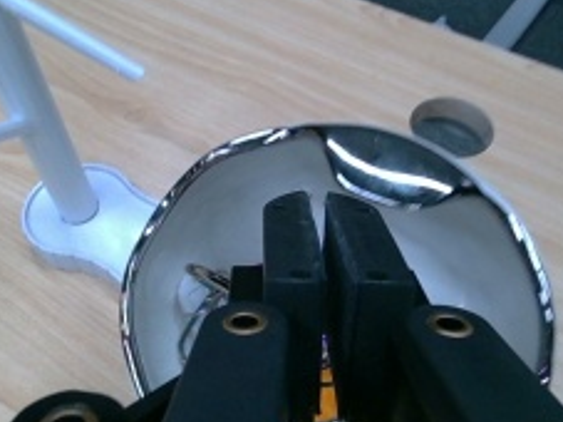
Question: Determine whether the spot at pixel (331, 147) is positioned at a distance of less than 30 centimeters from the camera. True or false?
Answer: true

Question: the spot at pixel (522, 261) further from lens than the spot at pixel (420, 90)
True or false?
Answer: false

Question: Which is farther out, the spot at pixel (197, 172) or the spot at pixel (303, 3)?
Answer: The spot at pixel (303, 3) is more distant.

